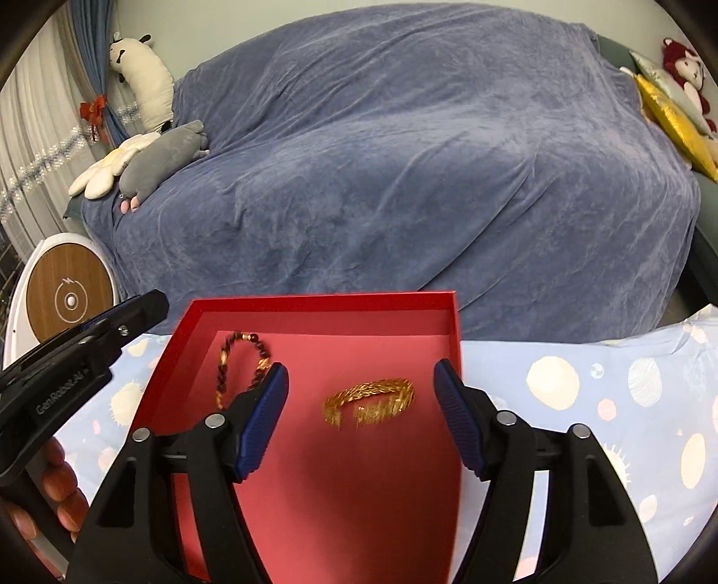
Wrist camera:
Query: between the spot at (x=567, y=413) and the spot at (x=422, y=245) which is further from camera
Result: spot at (x=422, y=245)
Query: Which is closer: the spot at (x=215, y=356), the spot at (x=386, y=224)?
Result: spot at (x=215, y=356)
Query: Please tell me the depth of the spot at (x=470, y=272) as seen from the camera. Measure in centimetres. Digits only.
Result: 57.5
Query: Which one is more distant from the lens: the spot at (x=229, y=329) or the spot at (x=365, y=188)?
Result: spot at (x=365, y=188)
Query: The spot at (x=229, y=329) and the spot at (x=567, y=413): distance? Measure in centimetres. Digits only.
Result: 31.1
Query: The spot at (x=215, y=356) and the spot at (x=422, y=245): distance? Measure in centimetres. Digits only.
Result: 45.9
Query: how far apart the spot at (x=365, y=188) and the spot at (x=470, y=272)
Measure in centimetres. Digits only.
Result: 28.7
